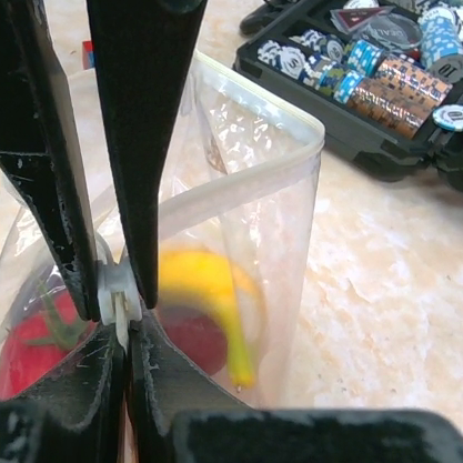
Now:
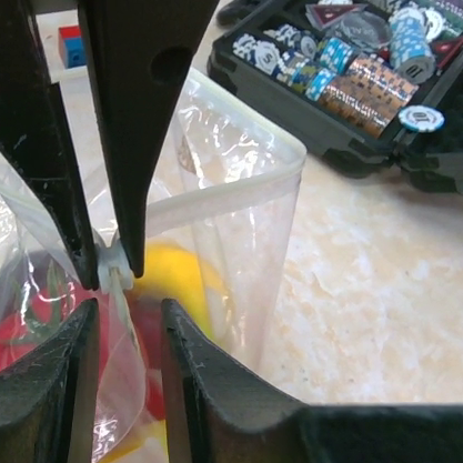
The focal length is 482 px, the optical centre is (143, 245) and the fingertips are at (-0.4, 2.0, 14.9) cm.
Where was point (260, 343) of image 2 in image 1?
[288, 349]
